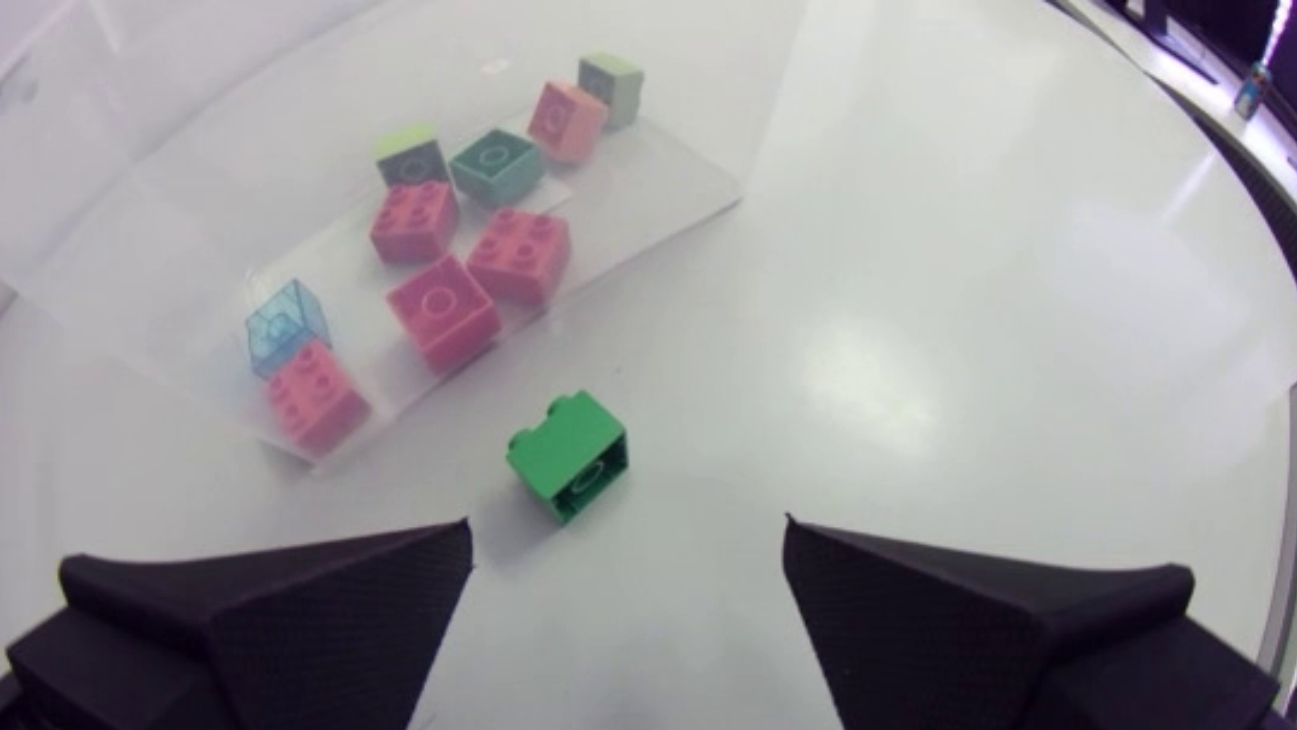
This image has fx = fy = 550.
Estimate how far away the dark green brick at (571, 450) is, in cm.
15.9
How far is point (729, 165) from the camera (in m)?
0.212
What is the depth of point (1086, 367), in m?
0.195
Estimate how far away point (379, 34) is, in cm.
8.0
